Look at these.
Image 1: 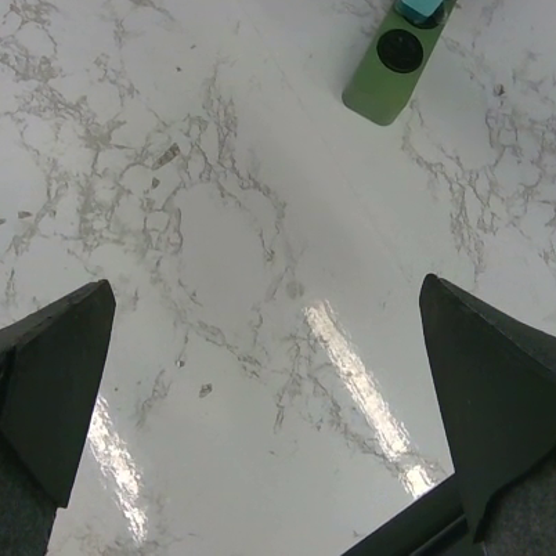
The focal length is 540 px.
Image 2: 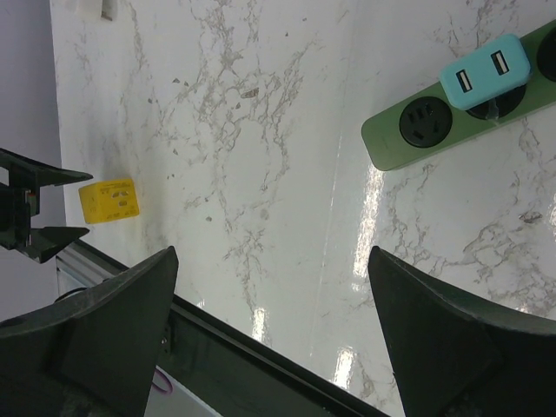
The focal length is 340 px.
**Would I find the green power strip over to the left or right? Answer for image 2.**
right

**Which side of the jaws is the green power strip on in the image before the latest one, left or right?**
right

